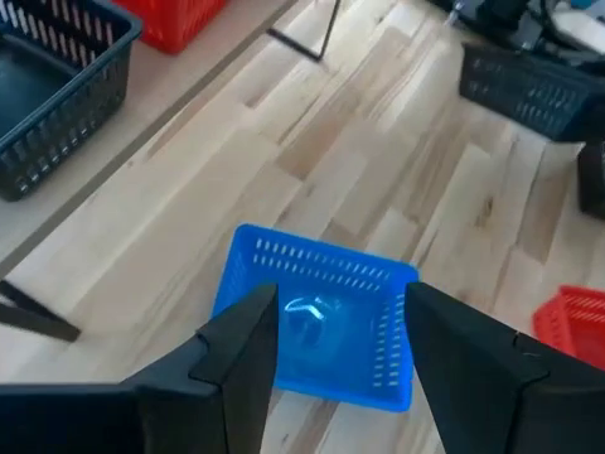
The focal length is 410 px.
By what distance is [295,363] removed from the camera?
34.9cm

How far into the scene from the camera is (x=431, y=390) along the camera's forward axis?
0.088m

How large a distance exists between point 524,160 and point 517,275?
0.159m

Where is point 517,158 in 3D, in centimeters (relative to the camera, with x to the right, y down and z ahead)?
(26.7, -8.5, 49.8)

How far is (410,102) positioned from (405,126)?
4.0 centimetres

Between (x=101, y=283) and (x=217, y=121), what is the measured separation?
0.199 meters

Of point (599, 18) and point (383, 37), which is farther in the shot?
point (599, 18)

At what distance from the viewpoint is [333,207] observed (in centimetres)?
41.9

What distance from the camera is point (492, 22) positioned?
57.2 centimetres

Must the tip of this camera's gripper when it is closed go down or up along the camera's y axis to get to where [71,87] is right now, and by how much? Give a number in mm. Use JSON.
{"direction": "up", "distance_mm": 83}

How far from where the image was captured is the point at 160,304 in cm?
34.8

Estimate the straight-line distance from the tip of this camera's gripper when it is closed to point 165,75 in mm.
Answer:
217

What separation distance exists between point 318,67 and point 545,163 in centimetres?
30.8

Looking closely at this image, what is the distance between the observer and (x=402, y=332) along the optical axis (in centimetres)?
32.4

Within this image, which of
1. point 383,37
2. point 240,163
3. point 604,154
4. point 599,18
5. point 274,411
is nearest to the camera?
point 274,411

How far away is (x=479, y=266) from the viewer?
16.67 inches

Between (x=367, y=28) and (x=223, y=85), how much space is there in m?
0.224

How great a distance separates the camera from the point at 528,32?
1.873 feet

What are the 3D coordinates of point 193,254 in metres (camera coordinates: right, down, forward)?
(-0.098, 0.025, 0.371)

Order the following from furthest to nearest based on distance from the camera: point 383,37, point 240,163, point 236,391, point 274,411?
point 383,37 → point 240,163 → point 274,411 → point 236,391

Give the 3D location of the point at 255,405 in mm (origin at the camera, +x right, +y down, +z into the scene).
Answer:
(-9, 33, 76)

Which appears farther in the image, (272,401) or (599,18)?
(599,18)

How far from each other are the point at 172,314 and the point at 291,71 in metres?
0.310

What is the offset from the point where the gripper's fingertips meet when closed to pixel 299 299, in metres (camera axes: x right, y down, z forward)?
(-0.015, 0.046, 0.263)

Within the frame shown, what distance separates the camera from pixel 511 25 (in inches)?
22.40

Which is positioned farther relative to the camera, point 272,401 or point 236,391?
point 272,401

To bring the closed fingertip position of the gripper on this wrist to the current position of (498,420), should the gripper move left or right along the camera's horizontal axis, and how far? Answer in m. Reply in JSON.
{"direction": "right", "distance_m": 0.019}
